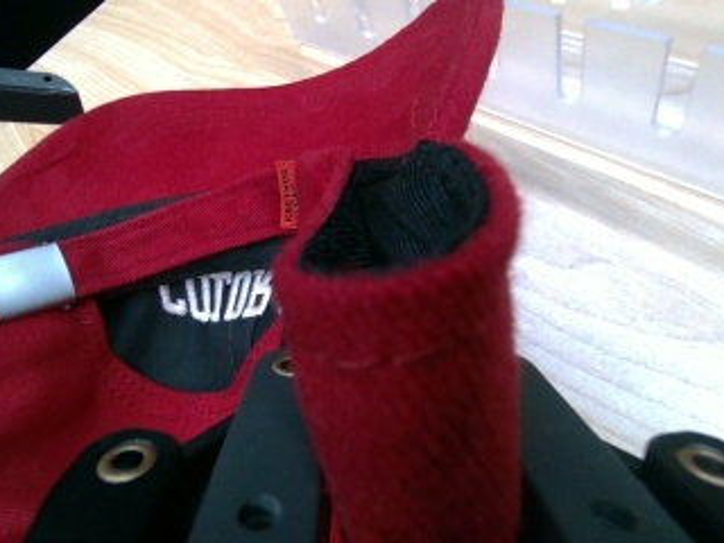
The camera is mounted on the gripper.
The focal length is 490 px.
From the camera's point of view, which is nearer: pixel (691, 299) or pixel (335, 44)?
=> Pixel (691, 299).
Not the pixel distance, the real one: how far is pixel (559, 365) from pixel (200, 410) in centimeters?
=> 14.3cm.
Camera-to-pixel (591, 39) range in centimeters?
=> 18.8cm.
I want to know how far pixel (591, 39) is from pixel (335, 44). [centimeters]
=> 16.3cm.
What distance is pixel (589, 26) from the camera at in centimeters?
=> 18.4cm.
